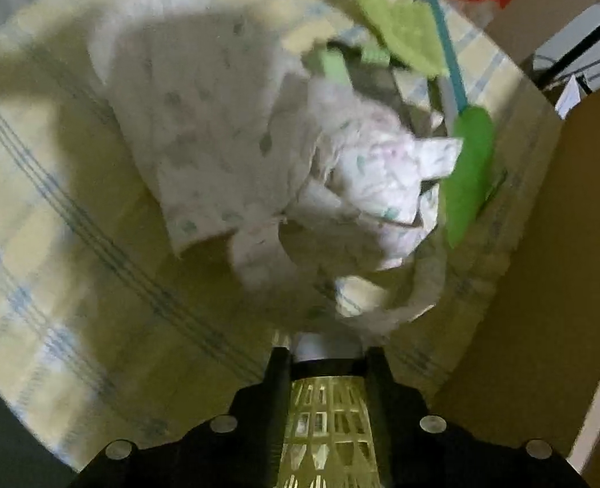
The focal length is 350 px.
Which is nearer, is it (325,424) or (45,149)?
(325,424)

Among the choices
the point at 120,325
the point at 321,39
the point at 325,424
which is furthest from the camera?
the point at 321,39

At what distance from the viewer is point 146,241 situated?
0.133 m

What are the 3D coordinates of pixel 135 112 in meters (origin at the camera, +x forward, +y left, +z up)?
(0.141, 0.075, 0.060)

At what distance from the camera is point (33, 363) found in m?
0.110

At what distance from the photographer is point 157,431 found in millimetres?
118

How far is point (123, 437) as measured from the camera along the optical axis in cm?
11.3

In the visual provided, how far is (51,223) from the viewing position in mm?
124

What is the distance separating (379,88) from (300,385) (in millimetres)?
151

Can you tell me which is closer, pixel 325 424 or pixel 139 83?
pixel 325 424

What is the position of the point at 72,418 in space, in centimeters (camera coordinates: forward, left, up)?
(11.0, 9.5, -6.9)

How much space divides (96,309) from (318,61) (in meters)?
0.157

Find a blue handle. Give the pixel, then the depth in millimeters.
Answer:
(454, 76), 187 millimeters

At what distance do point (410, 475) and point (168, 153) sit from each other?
14.3cm

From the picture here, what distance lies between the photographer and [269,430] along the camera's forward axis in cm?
7.7

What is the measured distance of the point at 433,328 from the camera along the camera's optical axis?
5.95 inches

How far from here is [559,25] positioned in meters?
0.355

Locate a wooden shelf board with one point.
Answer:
(581,288)

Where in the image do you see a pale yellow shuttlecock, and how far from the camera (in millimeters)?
(330, 477), 89 millimeters

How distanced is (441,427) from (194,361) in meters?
0.094
